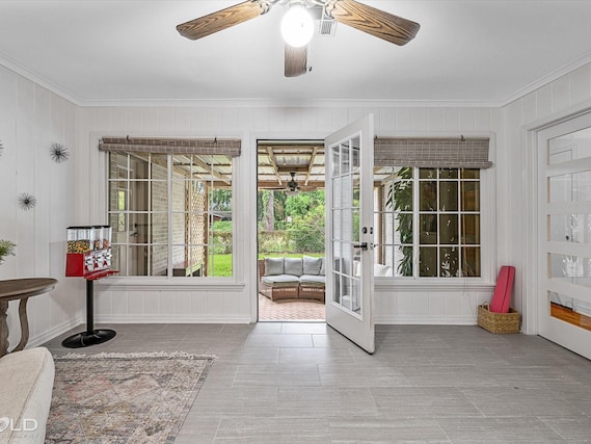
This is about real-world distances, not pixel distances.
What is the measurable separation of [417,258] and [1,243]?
3.72 metres

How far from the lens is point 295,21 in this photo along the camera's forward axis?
168 cm

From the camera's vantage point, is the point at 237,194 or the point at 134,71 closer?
the point at 134,71

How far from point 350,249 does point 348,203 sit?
44 cm

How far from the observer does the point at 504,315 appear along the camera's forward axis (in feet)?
11.8

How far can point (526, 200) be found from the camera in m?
3.54

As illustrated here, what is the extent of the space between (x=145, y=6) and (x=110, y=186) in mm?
2300

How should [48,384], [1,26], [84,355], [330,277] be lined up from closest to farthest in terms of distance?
[48,384], [1,26], [84,355], [330,277]

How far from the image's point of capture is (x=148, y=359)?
2.91m

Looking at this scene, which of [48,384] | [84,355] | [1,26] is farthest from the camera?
[84,355]

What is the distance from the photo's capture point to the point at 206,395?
2.35 m

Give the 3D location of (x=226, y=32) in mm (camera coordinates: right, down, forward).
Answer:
(-478, -1322, 2536)

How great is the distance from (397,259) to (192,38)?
3014 mm

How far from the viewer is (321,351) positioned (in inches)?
123

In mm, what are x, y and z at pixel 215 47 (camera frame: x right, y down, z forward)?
(-605, -1323, 2751)

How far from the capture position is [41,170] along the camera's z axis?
3335mm

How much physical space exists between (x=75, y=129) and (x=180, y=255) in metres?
1.74

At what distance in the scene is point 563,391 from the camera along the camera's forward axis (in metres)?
2.40

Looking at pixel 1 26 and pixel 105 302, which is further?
pixel 105 302

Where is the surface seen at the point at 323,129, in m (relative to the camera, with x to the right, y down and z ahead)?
(0.31, -1.01, 3.94)

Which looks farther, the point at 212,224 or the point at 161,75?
the point at 212,224

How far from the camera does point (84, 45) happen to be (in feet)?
8.90

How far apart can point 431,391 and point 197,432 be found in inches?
59.1
